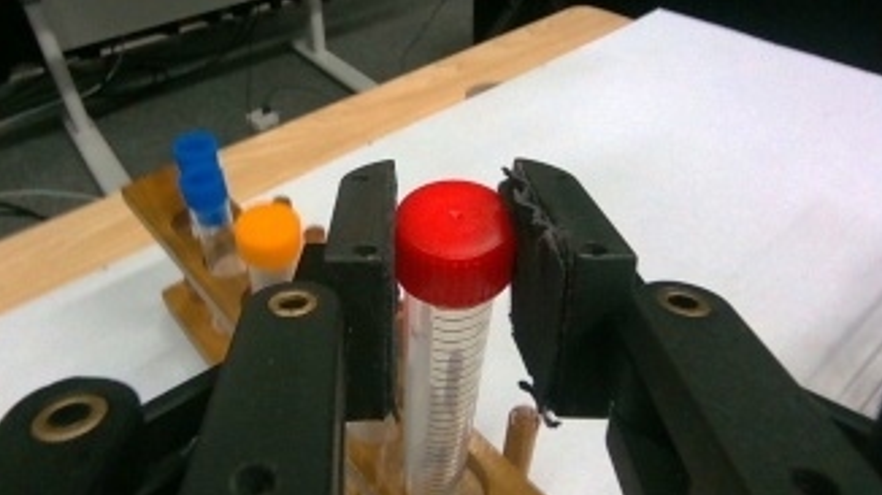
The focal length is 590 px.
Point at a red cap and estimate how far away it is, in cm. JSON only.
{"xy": [455, 231], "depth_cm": 8.8}
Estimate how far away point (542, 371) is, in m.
0.082
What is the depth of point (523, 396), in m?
0.277
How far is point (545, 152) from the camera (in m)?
0.433
